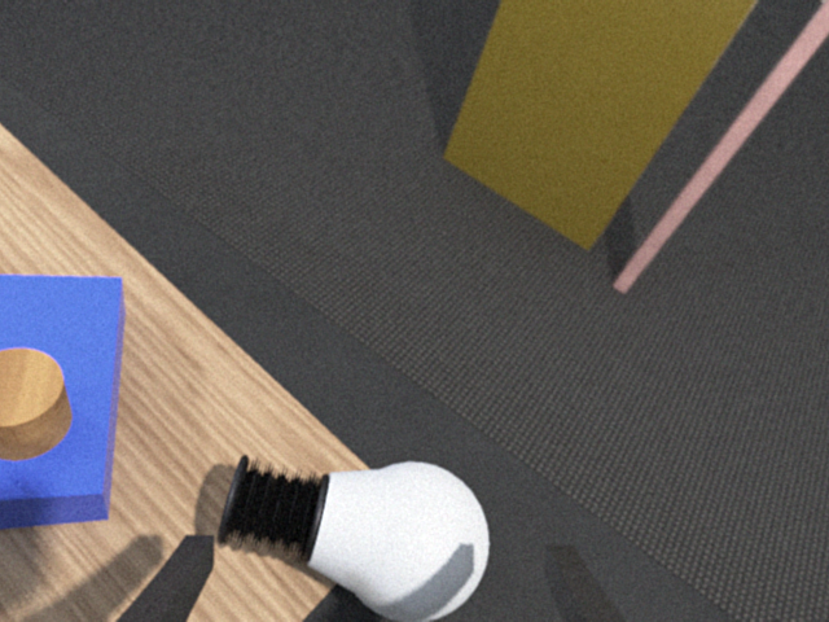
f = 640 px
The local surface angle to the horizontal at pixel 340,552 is 55 degrees.
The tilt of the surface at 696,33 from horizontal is 90 degrees.
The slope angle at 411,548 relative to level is 31 degrees.
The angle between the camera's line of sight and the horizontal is 47 degrees.
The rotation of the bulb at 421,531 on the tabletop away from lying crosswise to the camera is 6 degrees.
